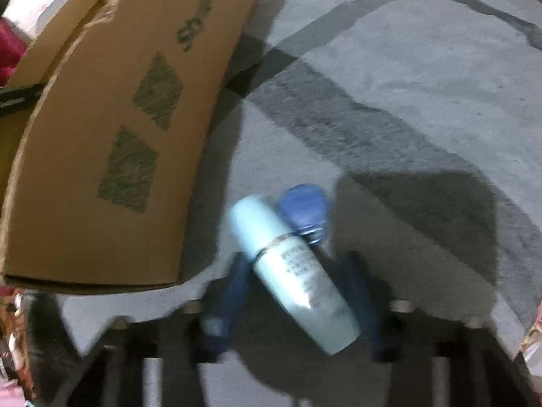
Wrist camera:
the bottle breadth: 2.5 cm
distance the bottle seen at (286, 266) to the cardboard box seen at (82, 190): 8.9 cm
